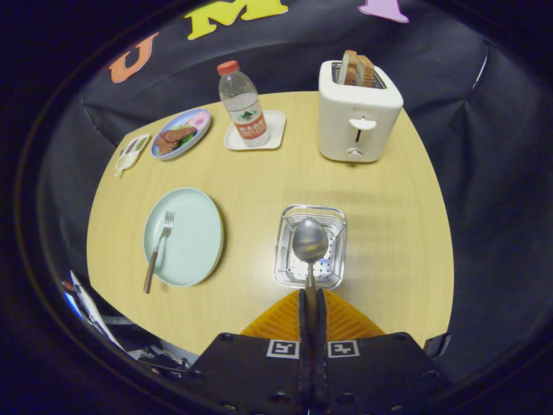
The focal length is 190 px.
front-most of the spot at pixel <400, 246>, the spot at pixel <407, 147>: The spot at pixel <400, 246>.
the spot at pixel <192, 133> or the spot at pixel <442, 127> nearer camera: The spot at pixel <192, 133>.
closest between the spot at pixel <379, 97> and the spot at pixel <400, 154>: The spot at pixel <379, 97>.
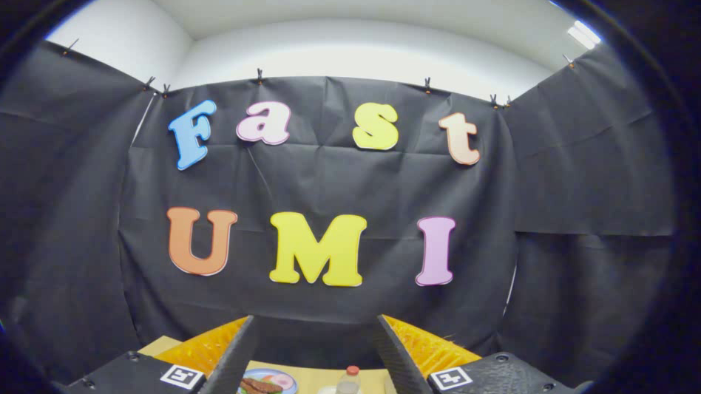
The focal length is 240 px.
the spot at pixel <354, 316> or the spot at pixel <318, 151> nearer camera: The spot at pixel <354, 316>.
closest between the spot at pixel <407, 107> and the spot at pixel <205, 233>: The spot at pixel <205, 233>.
